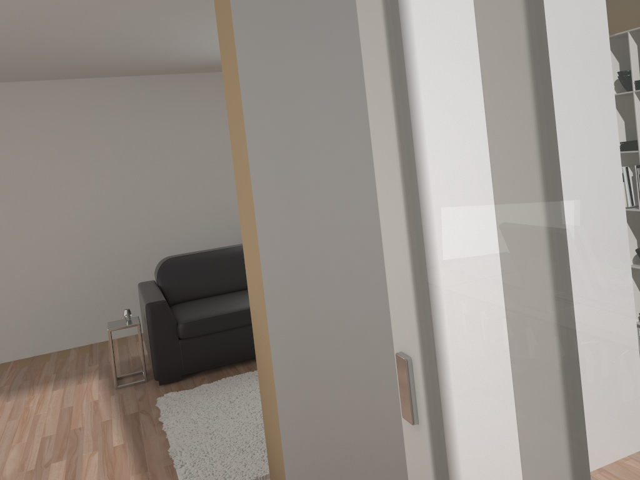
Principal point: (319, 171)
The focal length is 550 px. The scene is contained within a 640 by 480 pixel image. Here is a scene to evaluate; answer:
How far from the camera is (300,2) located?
2.06 metres

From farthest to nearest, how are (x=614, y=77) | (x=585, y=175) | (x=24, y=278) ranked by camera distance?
(x=24, y=278), (x=585, y=175), (x=614, y=77)

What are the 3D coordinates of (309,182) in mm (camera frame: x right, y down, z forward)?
(-41, 38, 2063)

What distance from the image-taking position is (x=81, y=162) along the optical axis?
544 cm

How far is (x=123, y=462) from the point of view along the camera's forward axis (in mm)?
3126

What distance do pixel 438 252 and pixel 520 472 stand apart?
1.36ft

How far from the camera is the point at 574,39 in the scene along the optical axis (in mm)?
760

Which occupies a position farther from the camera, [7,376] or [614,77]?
[7,376]

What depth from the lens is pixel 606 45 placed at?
2.34 feet

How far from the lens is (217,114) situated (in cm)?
595

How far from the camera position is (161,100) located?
18.8ft

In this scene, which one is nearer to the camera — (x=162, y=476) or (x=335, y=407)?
(x=335, y=407)

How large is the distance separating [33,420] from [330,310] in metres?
2.92

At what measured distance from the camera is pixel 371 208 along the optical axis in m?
2.16

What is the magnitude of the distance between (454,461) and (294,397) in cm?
96

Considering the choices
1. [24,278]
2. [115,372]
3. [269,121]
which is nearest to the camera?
[269,121]

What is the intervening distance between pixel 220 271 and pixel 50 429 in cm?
177

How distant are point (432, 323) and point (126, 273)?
16.3 ft

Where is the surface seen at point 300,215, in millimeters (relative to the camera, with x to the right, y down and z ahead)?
(-73, 161, 2049)

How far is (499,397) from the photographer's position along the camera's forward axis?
1005mm

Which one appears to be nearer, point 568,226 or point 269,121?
point 568,226

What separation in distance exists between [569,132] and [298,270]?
139 cm

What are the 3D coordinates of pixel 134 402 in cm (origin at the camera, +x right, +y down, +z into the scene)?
(-133, 165, 394)
